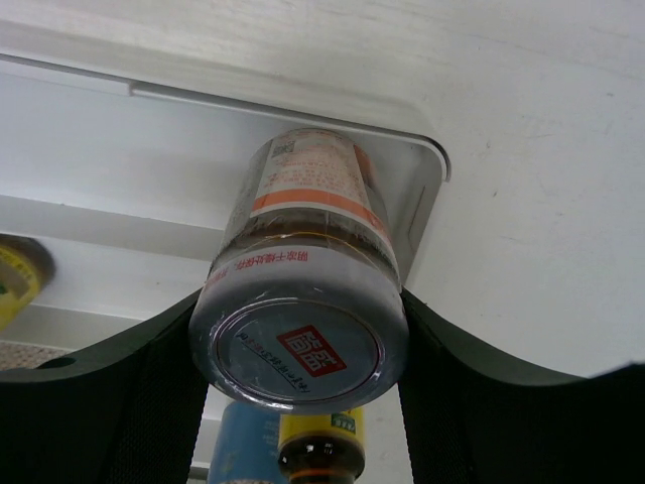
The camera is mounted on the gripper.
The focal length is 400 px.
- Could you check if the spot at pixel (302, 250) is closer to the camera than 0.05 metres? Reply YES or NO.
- NO.
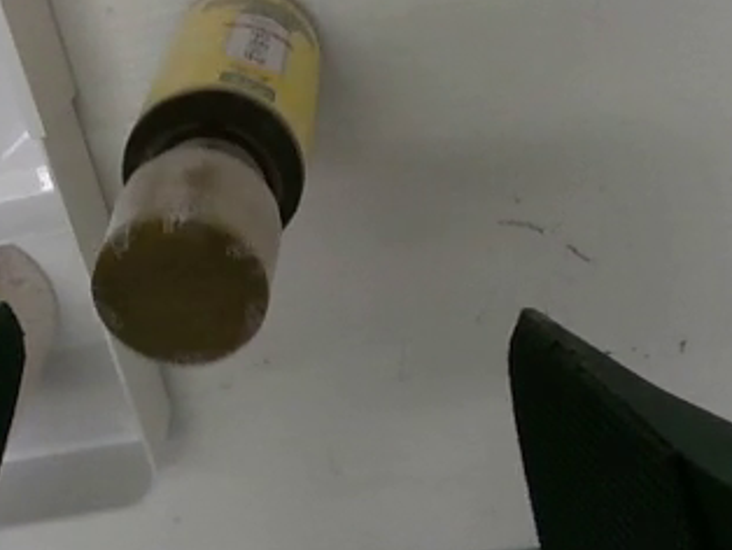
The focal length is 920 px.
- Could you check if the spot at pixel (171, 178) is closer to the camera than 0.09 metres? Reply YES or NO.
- NO.
